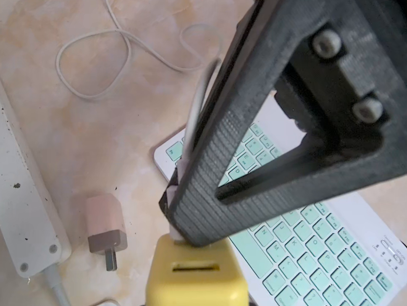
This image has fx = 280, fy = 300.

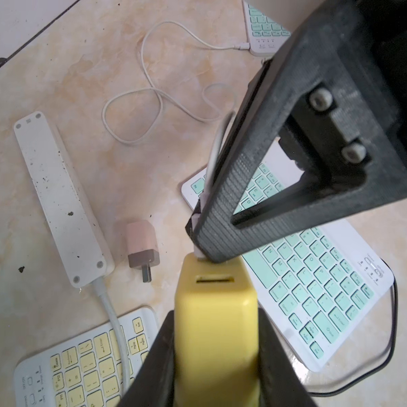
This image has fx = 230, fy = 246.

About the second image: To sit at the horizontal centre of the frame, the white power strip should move right.
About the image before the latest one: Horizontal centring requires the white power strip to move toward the right.
